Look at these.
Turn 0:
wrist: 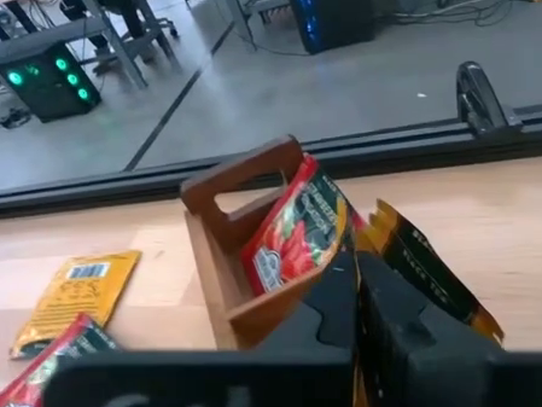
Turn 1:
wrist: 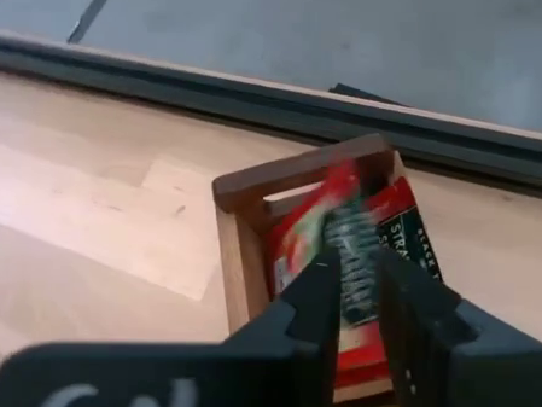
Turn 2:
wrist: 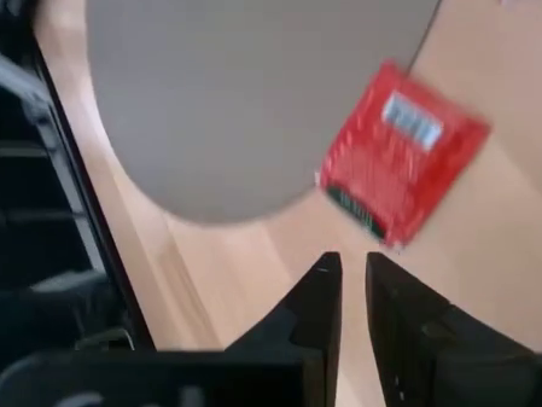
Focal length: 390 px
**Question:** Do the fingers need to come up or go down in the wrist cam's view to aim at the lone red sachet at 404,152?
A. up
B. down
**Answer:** A

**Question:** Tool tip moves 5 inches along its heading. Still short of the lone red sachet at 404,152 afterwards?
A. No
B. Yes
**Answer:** A

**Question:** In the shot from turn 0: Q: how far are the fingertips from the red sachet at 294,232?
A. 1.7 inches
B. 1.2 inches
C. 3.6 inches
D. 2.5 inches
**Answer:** C

